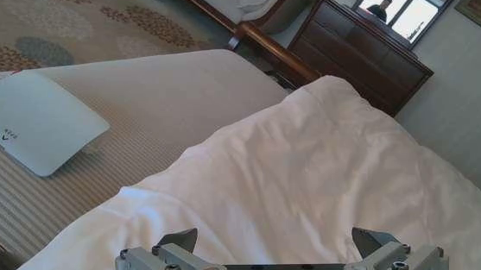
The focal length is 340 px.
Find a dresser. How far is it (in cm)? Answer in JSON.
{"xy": [337, 42], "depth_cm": 285.9}
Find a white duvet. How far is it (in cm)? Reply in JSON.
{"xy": [275, 189], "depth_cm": 54.9}
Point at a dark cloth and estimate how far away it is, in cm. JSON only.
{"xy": [375, 9], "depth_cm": 305.3}
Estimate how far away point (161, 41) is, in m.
2.39
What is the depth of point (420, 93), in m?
3.17
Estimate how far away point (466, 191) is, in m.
1.27
